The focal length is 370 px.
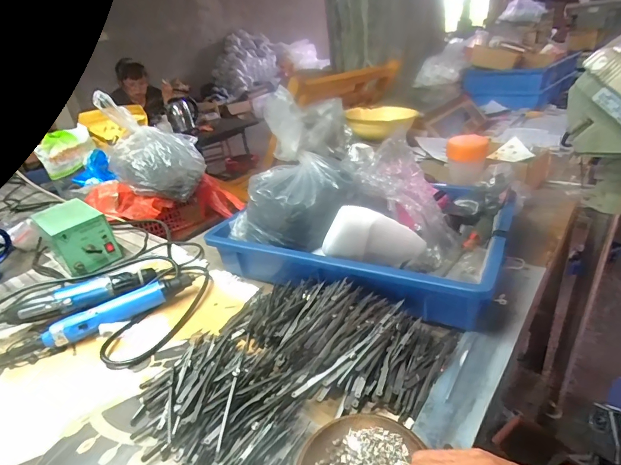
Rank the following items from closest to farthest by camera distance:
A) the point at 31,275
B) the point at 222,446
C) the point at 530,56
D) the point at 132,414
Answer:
the point at 222,446 < the point at 132,414 < the point at 31,275 < the point at 530,56

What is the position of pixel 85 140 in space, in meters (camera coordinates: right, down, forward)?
(-0.634, -0.261, 1.054)

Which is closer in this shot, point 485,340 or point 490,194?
point 485,340

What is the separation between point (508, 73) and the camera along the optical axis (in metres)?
1.253

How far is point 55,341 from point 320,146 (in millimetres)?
618

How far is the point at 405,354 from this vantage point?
407 millimetres

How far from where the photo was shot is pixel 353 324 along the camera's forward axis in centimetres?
42.6

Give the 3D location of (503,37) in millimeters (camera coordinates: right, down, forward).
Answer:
(762, -773, 1477)

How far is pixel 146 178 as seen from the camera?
88.7cm

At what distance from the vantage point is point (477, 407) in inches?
14.28

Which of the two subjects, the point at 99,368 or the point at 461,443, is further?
the point at 99,368

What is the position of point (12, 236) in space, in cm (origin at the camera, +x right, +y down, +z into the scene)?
(-60.5, 0.8, 75.7)

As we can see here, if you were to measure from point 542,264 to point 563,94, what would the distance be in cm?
115.0

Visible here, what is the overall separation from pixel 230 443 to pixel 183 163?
73.6cm

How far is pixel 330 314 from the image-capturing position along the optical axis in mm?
434

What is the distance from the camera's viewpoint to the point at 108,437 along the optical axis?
15.40 inches

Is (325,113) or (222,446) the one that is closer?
(222,446)

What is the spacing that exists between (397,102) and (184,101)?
133.1cm

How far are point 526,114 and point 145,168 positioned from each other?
1.118m

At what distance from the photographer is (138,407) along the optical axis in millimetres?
421

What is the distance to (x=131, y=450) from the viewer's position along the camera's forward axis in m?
0.375

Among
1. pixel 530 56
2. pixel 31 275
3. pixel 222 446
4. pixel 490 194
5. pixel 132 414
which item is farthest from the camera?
pixel 530 56

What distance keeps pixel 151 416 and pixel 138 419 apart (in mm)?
17
